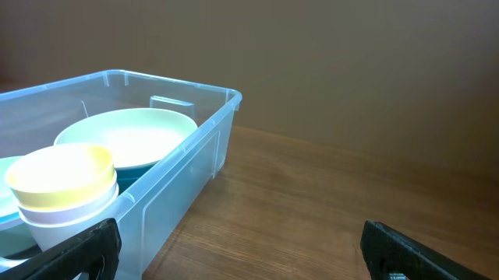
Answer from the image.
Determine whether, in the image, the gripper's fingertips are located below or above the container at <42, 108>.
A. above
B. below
B. below
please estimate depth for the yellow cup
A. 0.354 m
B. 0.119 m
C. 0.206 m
C. 0.206 m
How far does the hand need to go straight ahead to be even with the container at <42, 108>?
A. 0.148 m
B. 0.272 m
B. 0.272 m
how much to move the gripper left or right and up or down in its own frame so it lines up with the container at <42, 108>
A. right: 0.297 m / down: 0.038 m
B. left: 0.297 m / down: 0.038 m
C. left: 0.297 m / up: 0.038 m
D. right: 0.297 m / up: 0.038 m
B. left: 0.297 m / down: 0.038 m
